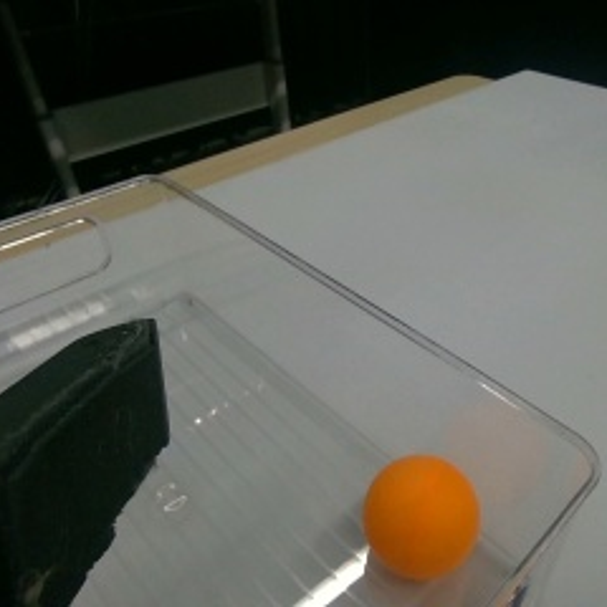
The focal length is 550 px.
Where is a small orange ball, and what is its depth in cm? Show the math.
Location: (418, 512)
Edge pixels: (365, 518), (479, 518)
Span in pixels = 479 - 365 = 114 px
True span ≈ 3.8 cm
Depth = focal length · true span / span in pixels = 550 · 3.8 / 114 = 18.3 cm
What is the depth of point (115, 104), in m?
1.615
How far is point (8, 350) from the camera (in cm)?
29.6
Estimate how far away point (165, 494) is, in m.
0.225
